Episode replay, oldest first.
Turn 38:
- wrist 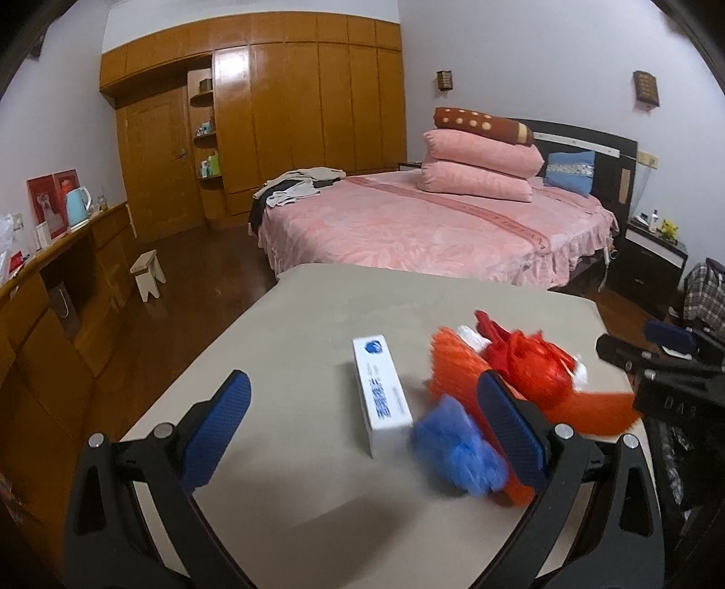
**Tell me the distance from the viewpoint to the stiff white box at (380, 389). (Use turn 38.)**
212 mm

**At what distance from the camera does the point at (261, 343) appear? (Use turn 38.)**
349 mm

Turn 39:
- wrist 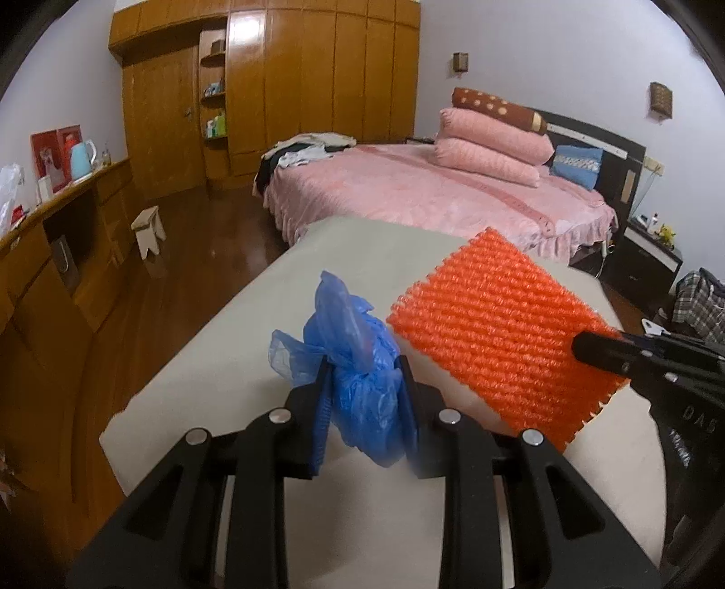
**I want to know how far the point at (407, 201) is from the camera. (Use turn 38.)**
1173 mm

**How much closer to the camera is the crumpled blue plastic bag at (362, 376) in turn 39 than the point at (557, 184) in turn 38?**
1371 mm

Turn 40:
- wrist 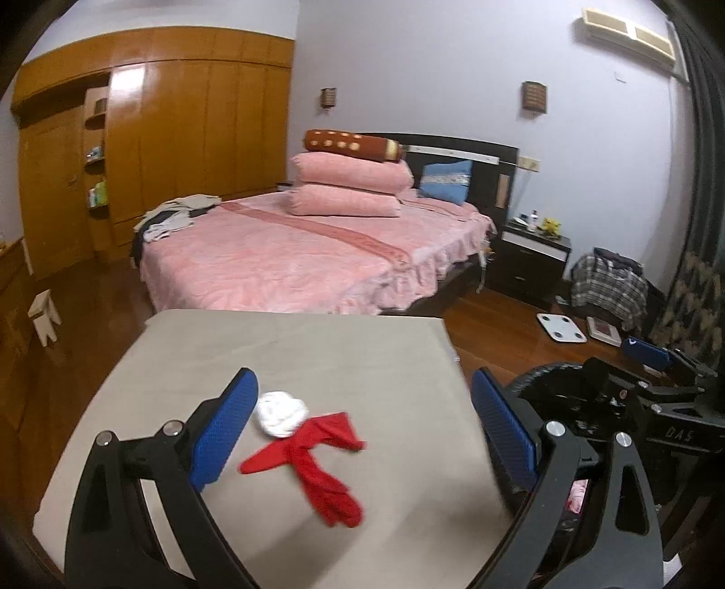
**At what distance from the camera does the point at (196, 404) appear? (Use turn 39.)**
210 mm

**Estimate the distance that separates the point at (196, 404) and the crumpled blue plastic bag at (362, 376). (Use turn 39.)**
201 mm

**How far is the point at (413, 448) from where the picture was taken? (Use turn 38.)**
215 mm

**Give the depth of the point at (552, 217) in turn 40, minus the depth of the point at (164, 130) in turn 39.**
-485 mm

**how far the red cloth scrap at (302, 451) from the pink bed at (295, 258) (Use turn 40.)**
709 mm

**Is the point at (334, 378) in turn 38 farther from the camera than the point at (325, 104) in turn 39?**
nope

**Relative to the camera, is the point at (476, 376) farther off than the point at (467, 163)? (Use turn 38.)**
nope

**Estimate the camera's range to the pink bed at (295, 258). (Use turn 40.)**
882 mm

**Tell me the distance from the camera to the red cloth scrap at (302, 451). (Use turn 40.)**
254 mm

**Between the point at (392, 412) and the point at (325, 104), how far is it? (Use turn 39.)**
3293 mm

